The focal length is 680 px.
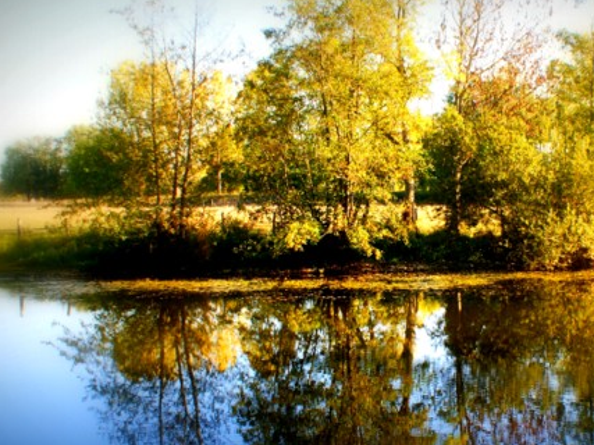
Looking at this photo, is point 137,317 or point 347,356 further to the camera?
point 137,317

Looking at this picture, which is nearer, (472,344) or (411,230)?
(472,344)

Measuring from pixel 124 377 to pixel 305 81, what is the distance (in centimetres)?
1607

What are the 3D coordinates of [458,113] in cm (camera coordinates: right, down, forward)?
(684, -464, 2841)

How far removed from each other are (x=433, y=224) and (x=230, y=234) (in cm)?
910

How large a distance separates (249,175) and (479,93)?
11.3 metres

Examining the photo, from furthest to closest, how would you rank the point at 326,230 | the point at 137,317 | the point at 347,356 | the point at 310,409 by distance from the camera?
1. the point at 326,230
2. the point at 137,317
3. the point at 347,356
4. the point at 310,409

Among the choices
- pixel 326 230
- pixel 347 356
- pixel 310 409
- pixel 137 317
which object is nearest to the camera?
pixel 310 409

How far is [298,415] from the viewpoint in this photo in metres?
9.78

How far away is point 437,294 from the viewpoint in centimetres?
2052

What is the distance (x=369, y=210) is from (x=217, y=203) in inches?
342

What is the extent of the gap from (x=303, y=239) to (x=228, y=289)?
4251 mm

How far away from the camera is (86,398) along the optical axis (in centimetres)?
1151

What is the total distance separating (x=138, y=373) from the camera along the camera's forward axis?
12703 mm

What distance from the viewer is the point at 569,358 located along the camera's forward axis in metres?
12.0

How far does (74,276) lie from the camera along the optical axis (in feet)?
91.0

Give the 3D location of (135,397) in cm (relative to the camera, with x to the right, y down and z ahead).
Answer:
(-258, 283, 1131)

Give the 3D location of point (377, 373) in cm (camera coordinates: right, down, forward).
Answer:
(143, 268, 1189)

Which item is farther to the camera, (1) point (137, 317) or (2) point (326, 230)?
(2) point (326, 230)

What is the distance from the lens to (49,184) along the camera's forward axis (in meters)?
70.8

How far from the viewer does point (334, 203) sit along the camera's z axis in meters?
26.1

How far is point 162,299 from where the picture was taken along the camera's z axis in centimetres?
2109

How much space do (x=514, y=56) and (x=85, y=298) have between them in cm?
2108
